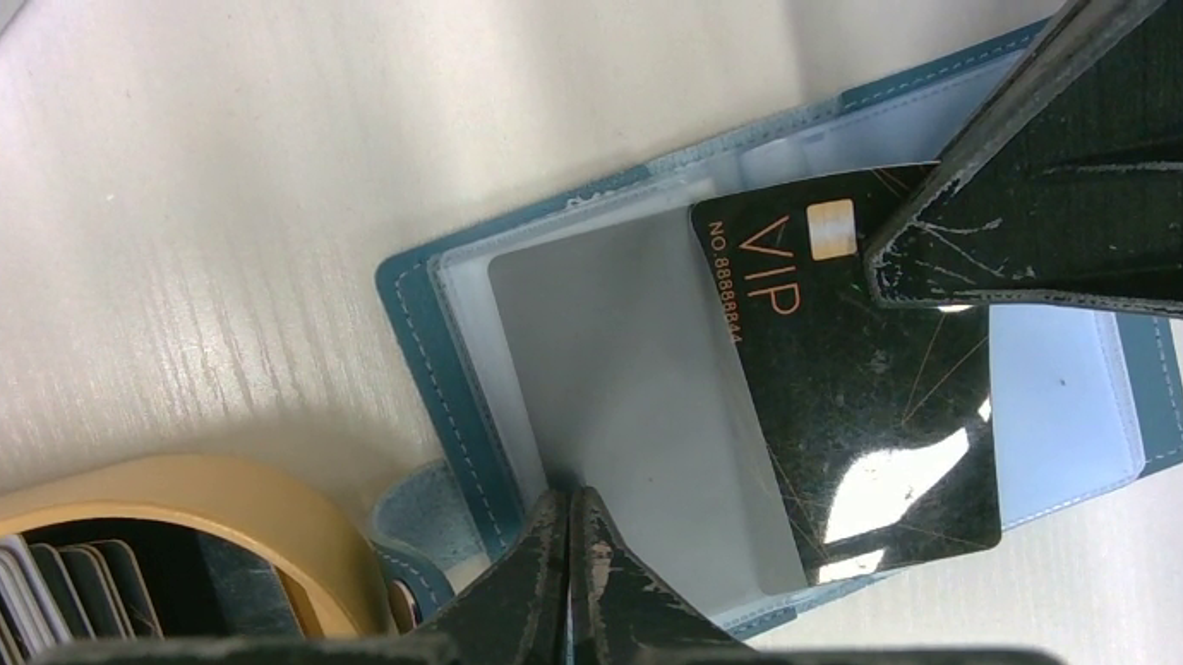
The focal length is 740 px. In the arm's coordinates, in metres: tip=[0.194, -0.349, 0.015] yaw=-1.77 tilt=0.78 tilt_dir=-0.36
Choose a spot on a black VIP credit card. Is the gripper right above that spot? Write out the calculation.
Black VIP credit card: pixel (870, 413)
Where the gripper would land: (564, 498)
Offset right in the image: about 0.063 m
Offset up in the image: about 0.017 m
Image right, in the arm's axes = (cos(yaw), sin(yaw)) = (cos(-1.77), sin(-1.77)) = (-0.198, -0.980)
Image up, in the arm's axes = (-sin(yaw), cos(yaw)) = (0.980, -0.198)
Move = offset right * image right + offset up * image up = 0.063 * (-0.198, -0.980) + 0.017 * (0.980, -0.198) = (0.004, -0.065) m
New position = tip + move = (0.194, -0.349) + (0.004, -0.065) = (0.198, -0.414) m
Length of the move = sqrt(0.004^2 + (-0.065)^2) = 0.065 m
Lined up (within 0.02 m)? 0.065 >= 0.02, so no
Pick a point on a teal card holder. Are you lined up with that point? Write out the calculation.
Teal card holder: pixel (414, 328)
Where the gripper would land: (564, 498)
Offset right in the image: about -0.030 m
Offset up in the image: about 0.036 m
Image right, in the arm's axes = (cos(yaw), sin(yaw)) = (cos(-1.77), sin(-1.77)) = (-0.198, -0.980)
Image up, in the arm's axes = (-sin(yaw), cos(yaw)) = (0.980, -0.198)
Move = offset right * image right + offset up * image up = -0.030 * (-0.198, -0.980) + 0.036 * (0.980, -0.198) = (0.041, 0.022) m
New position = tip + move = (0.194, -0.349) + (0.041, 0.022) = (0.235, -0.327) m
Length of the move = sqrt(0.041^2 + 0.022^2) = 0.047 m
Lined up (within 0.02 m)? 0.047 >= 0.02, so no
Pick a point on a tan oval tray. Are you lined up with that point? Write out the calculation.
Tan oval tray: pixel (235, 497)
Where the gripper would land: (564, 498)
Offset right in the image: about -0.056 m
Offset up in the image: about 0.009 m
Image right, in the arm's axes = (cos(yaw), sin(yaw)) = (cos(-1.77), sin(-1.77)) = (-0.198, -0.980)
Image up, in the arm's axes = (-sin(yaw), cos(yaw)) = (0.980, -0.198)
Move = offset right * image right + offset up * image up = -0.056 * (-0.198, -0.980) + 0.009 * (0.980, -0.198) = (0.020, 0.053) m
New position = tip + move = (0.194, -0.349) + (0.020, 0.053) = (0.214, -0.296) m
Length of the move = sqrt(0.020^2 + 0.053^2) = 0.057 m
Lined up (within 0.02 m)? 0.057 >= 0.02, so no
